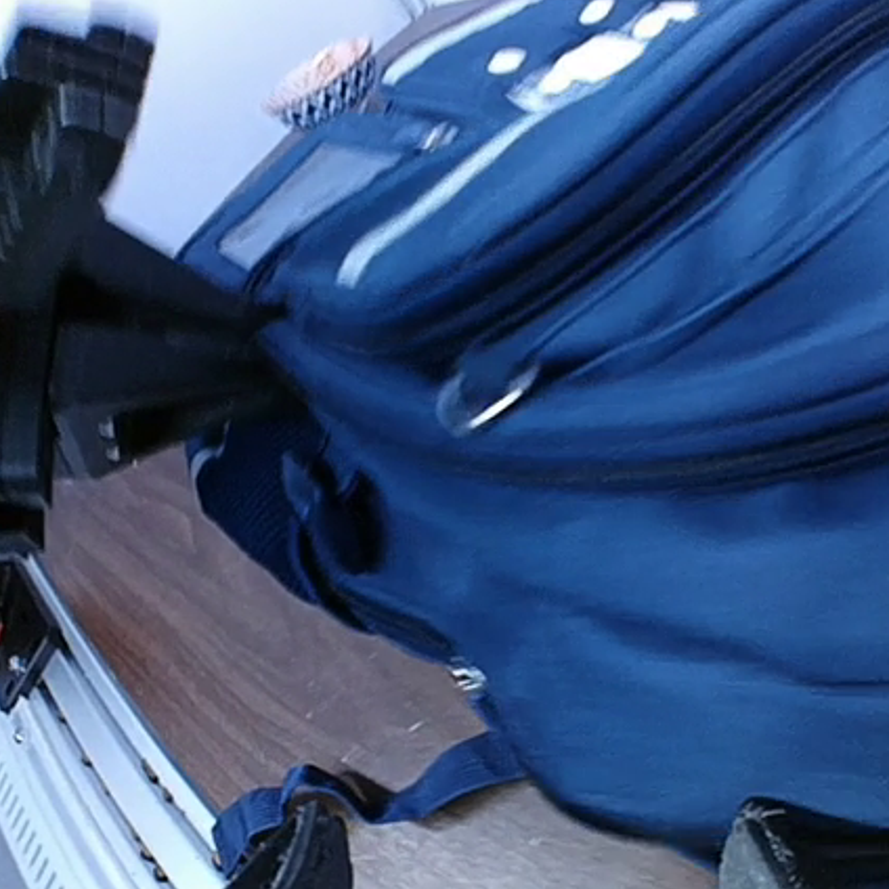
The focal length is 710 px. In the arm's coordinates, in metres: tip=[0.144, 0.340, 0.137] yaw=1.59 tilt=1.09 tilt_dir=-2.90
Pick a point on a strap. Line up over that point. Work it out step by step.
Strap: pixel (479, 764)
Spot straight below the gripper: (701, 869)
Offset right in the image ≈ -0.070 m
Offset up in the image ≈ 0.040 m
Image right, in the arm's axes = (cos(yaw), sin(yaw)) = (cos(1.59), sin(1.59)) = (-0.019, 1.000)
Image up, in the arm's axes = (-sin(yaw), cos(yaw)) = (-1.000, -0.019)
Move = offset right * image right + offset up * image up = -0.070 * (-0.019, 1.000) + 0.040 * (-1.000, -0.019) = (-0.039, -0.071) m
New position = tip + move = (0.144, 0.340) + (-0.039, -0.071) = (0.105, 0.269) m
Length of the move = sqrt((-0.039)^2 + (-0.071)^2) = 0.081 m
Lined up before the move (within 0.02 m)? 0.081 >= 0.02, so no
